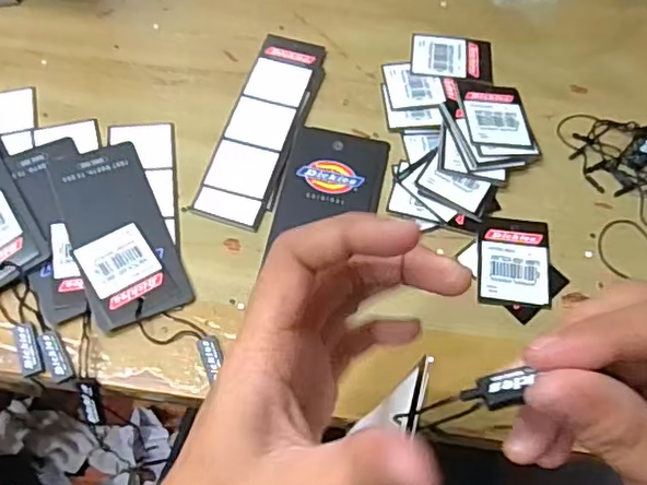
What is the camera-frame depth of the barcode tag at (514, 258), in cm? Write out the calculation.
Edges: (512, 219), (512, 306)
Real span across the view: about 4.6 cm
Span in pixels = 306 - 219 = 87 px
Focal length: about 630 px
Depth = focal length * real span / span in pixels = 630 * 4.6 / 87 = 33.3 cm
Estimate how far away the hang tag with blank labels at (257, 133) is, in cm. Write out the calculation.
Edges: (300, 41), (223, 222)
Real span across the view: about 11.5 cm
Span in pixels = sqrt((300 - 223)^2 + (222 - 41)^2) = 197 px
Depth = focal length * real span / span in pixels = 630 * 11.5 / 197 = 36.8 cm
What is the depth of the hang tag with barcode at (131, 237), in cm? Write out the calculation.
Edges: (89, 152), (149, 319)
Real span across the view: about 9.5 cm
Span in pixels = sqrt((149 - 89)^2 + (319 - 152)^2) = 177 px
Depth = focal length * real span / span in pixels = 630 * 9.5 / 177 = 33.8 cm
